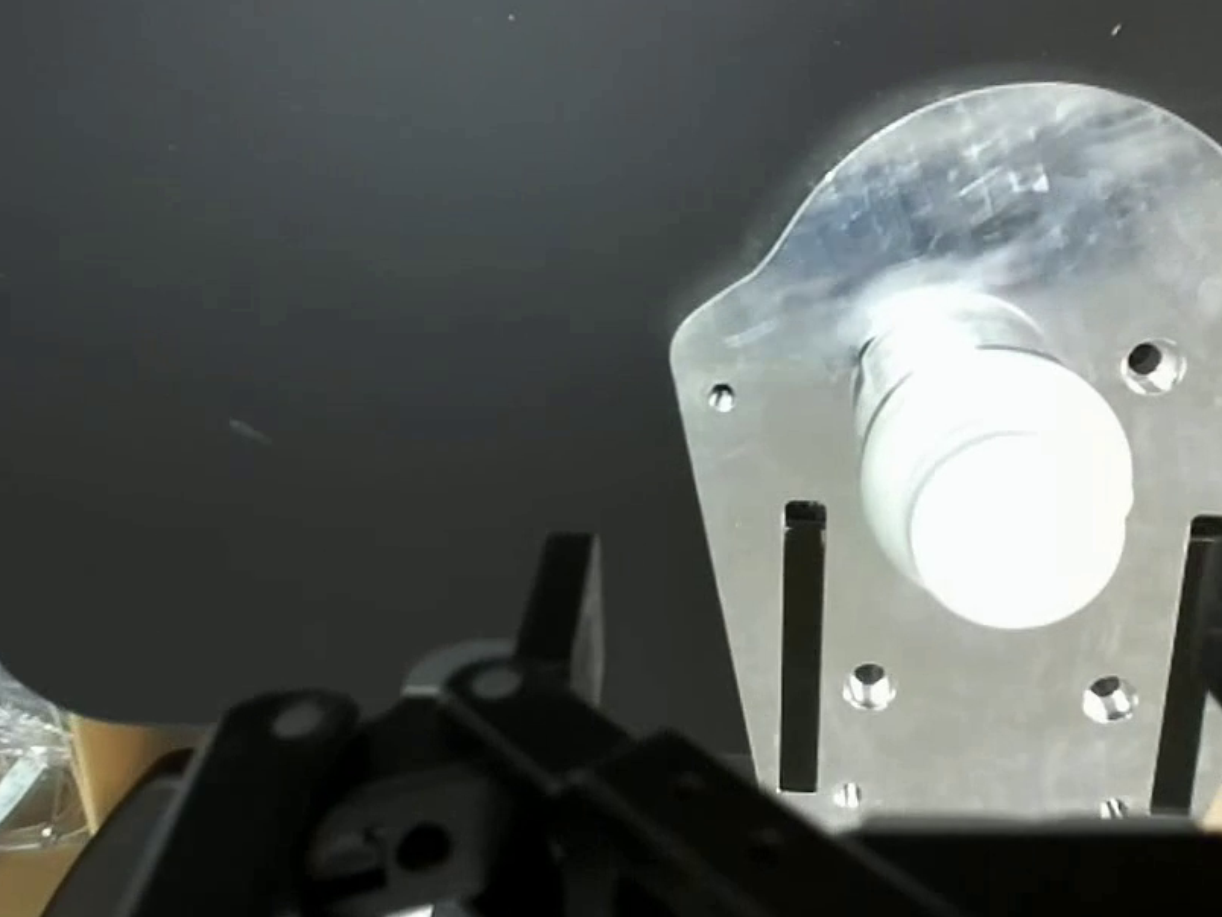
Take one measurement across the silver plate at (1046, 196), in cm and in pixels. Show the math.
Physical size ≈ 15.2 cm
Opposite edges: (732, 285), (1178, 591)
Size in the image = √((1178 - 732)² + (591 - 285)²) = 541 px
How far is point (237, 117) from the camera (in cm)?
31.3
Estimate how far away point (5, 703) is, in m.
0.848
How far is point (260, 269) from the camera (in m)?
0.328
